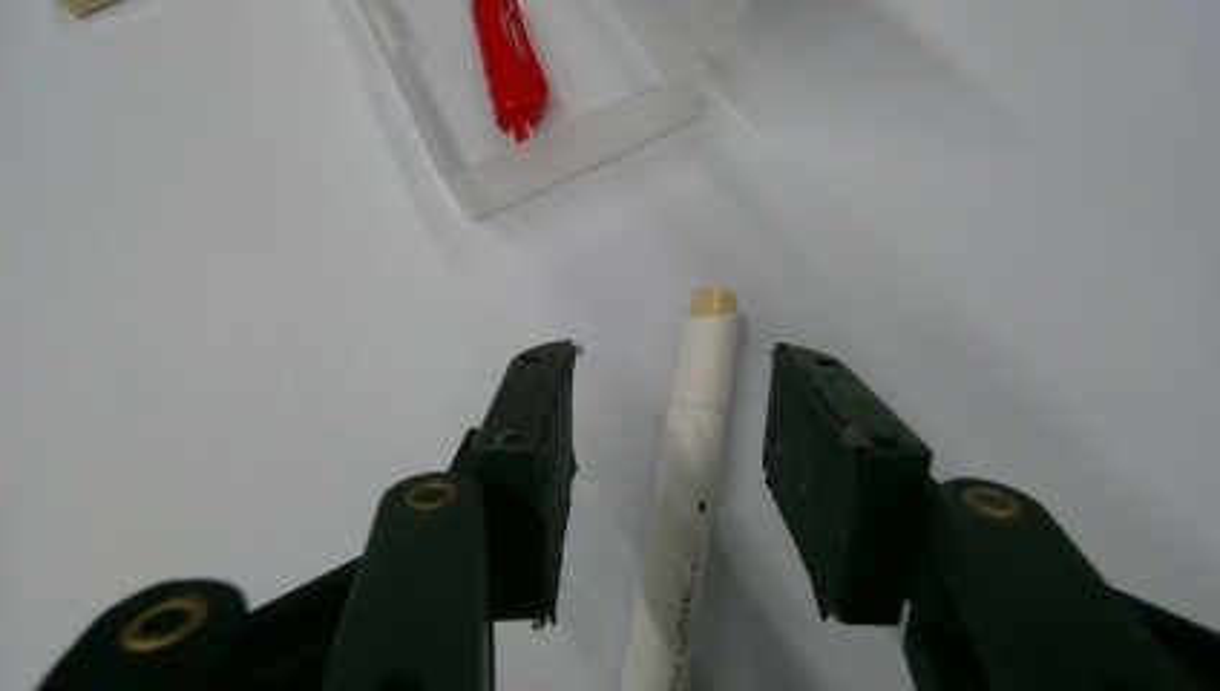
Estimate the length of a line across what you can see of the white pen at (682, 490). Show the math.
Actual size: about 1.2 cm
Edges: (655, 487), (715, 495)
Size in pixels = sqrt((715 - 655)^2 + (495 - 487)^2) = 61 px
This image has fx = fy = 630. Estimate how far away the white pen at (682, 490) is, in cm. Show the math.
Distance from the camera = focal length * actual size / size in pixels = 630 * 1.2 / 61 = 12.4 cm
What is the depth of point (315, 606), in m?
0.063
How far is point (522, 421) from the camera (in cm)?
7.8
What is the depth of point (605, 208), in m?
0.165
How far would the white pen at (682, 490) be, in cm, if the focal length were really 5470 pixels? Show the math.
Distance from the camera = focal length * actual size / size in pixels = 5470 * 1.2 / 61 = 107.6 cm
